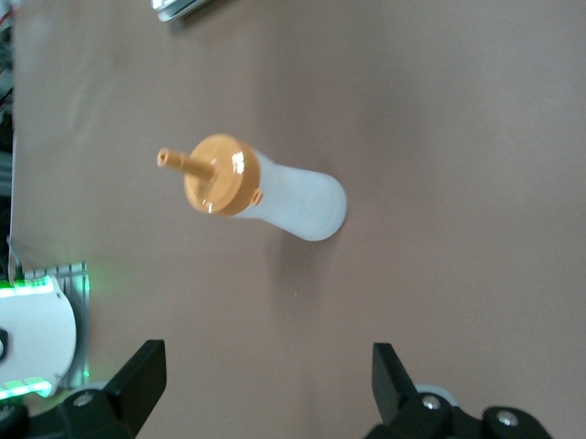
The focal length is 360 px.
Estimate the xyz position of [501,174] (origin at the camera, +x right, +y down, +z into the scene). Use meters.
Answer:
(0.170, -0.039, 0.290)

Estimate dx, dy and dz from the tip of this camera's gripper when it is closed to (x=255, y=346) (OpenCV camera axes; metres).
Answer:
(-0.033, 0.078, 0.226)

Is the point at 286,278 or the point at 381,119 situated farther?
the point at 286,278

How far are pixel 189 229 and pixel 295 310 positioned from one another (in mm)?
182

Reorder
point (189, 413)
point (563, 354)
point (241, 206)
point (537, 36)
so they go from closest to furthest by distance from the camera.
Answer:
point (241, 206) → point (563, 354) → point (537, 36) → point (189, 413)

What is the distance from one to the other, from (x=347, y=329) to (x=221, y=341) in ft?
0.524

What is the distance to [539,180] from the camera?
27.6cm

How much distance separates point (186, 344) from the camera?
17.32 inches

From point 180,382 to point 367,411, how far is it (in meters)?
0.240

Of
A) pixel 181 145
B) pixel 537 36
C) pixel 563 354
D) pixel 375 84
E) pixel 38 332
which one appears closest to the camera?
pixel 563 354

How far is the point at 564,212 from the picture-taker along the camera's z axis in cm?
26.6

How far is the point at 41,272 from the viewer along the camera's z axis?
24.71 inches

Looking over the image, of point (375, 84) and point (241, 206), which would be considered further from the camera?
point (375, 84)

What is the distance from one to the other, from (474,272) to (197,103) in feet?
1.281

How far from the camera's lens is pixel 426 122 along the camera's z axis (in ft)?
1.064

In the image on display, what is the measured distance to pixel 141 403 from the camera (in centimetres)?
12.7

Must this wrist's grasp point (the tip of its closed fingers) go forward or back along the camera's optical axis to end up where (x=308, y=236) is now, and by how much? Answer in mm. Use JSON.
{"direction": "forward", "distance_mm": 163}

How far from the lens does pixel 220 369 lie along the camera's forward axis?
41.0cm

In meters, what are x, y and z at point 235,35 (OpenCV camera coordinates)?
(-0.077, -0.240, 0.454)

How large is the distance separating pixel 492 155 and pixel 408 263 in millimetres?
116

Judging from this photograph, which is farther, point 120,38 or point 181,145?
point 120,38

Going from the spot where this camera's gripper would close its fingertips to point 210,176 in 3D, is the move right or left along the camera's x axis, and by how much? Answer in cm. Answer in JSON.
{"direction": "left", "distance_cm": 4.3}

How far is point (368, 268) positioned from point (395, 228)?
4.6 cm

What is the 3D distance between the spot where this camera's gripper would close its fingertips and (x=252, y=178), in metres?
0.106

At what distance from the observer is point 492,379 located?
278 mm

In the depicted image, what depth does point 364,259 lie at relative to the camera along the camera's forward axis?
0.339 m

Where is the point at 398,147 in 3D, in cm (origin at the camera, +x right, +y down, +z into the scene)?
(9.8, -6.9, 33.4)
